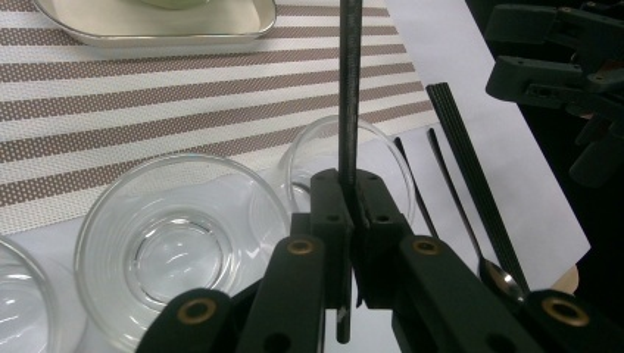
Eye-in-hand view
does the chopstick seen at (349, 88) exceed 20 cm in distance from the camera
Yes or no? no
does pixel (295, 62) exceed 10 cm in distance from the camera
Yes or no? yes
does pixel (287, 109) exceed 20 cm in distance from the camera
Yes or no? yes
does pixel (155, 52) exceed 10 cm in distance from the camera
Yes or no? yes
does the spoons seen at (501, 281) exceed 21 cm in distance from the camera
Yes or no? yes
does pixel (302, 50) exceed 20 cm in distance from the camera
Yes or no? yes
